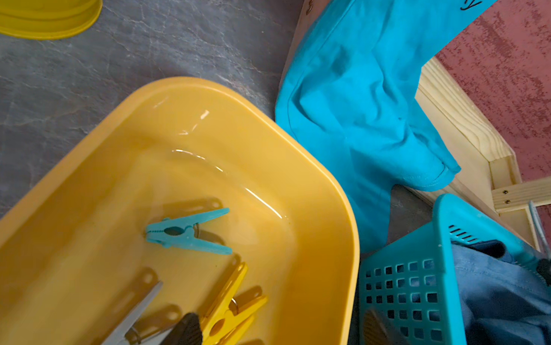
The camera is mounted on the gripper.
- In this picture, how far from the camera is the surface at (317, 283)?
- 0.179 m.
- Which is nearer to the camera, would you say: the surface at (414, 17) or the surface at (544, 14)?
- The surface at (414, 17).
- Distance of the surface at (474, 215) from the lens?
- 0.200 m.
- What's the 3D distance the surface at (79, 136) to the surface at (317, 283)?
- 0.178 m.
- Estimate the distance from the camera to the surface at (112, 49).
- 0.191 m.
